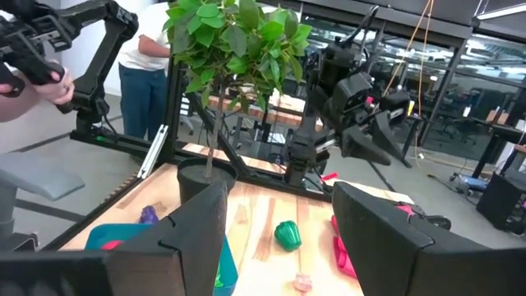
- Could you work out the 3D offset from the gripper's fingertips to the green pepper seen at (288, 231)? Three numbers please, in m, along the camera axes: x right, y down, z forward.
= 0.041, 0.140, 0.395
